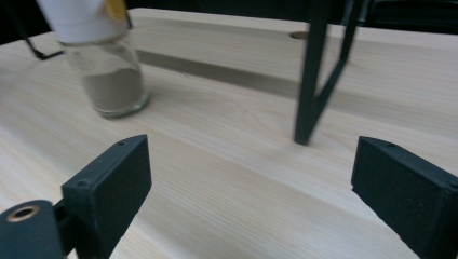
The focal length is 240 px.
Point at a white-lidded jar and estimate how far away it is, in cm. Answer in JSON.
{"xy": [88, 22], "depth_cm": 14.1}
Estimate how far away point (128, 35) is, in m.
0.166
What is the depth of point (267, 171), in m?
0.134
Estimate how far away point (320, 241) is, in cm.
10.1
